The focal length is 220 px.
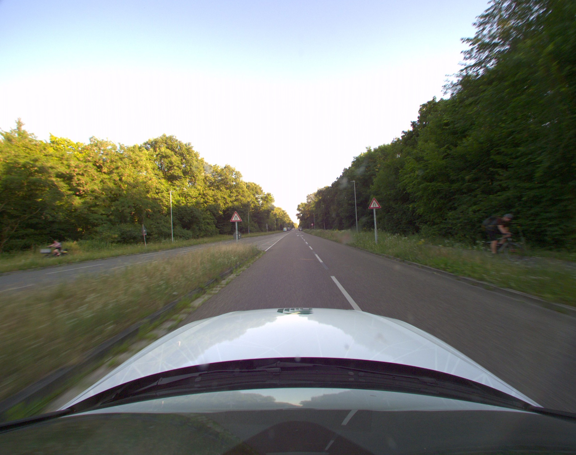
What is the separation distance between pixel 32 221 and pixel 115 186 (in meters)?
9.02

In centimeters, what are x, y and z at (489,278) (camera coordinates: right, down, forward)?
(499, 131, 544)

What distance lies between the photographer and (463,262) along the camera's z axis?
6.77m

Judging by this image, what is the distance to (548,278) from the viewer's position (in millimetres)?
4538

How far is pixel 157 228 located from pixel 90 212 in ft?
25.6

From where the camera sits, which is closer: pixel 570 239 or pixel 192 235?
pixel 570 239

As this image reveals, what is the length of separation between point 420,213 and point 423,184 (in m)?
2.25

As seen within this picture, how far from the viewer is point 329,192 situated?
222 ft

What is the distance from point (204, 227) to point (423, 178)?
4154 cm

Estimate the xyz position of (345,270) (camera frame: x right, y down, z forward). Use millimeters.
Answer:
(1900, 1566, 7717)

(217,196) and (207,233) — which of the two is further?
(217,196)

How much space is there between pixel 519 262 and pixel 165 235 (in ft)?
140

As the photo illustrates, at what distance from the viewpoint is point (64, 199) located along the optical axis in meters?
24.4

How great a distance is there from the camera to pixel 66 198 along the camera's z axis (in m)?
24.2

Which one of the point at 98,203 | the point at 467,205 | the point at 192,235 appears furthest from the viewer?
the point at 192,235

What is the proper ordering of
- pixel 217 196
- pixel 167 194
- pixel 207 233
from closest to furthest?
1. pixel 167 194
2. pixel 207 233
3. pixel 217 196

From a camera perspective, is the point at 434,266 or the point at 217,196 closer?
the point at 434,266

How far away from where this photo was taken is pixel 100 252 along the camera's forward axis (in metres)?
19.5

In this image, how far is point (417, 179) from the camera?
14.5 meters

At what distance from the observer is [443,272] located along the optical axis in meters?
6.95

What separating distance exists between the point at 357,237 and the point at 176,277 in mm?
16709

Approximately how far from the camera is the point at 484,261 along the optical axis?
6935 millimetres

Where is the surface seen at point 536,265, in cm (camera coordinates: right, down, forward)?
(556, 88, 490)
